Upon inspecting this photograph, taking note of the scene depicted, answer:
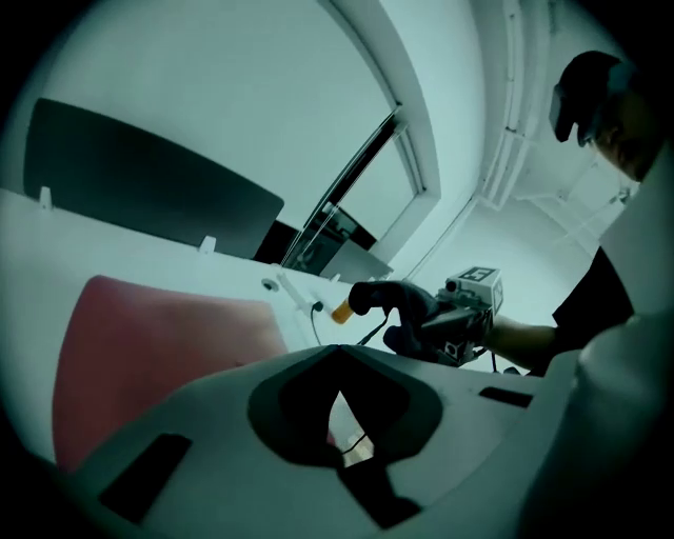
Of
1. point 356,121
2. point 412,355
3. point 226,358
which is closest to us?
point 412,355

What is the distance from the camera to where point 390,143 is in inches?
30.00

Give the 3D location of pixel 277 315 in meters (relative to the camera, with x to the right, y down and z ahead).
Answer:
(-0.179, 0.134, 0.438)

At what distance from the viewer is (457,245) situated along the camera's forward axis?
1.99 metres

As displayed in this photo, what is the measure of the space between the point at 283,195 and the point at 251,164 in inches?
7.24

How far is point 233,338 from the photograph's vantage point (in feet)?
0.95

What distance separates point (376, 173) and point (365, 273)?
0.65 metres

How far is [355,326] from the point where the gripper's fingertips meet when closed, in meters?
0.61

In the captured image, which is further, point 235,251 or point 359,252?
point 359,252

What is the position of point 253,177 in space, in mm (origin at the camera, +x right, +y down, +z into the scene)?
(-310, -334, 490)

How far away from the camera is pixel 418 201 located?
132.6 centimetres

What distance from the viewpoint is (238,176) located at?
33.0cm

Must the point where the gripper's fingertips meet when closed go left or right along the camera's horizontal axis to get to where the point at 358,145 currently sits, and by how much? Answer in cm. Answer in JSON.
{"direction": "right", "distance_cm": 8.5}

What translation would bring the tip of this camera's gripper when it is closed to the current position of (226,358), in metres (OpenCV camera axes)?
(-0.226, 0.121, 0.140)

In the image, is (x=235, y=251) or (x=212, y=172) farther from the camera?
(x=235, y=251)

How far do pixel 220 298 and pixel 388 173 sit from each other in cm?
109.5

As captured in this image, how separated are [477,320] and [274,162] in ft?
2.36

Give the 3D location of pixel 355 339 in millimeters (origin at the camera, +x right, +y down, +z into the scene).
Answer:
(67, 283, 608)

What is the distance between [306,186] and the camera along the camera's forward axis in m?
0.66

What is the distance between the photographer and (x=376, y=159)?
0.80 meters

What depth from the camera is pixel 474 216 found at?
1.91 meters

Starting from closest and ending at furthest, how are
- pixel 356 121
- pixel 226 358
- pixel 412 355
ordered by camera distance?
pixel 412 355 → pixel 226 358 → pixel 356 121

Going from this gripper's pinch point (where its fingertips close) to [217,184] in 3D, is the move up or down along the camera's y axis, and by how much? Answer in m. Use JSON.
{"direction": "up", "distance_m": 0.265}

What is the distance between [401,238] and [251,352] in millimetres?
1377

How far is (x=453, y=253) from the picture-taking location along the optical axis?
2.00m

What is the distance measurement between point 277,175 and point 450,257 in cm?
236.0
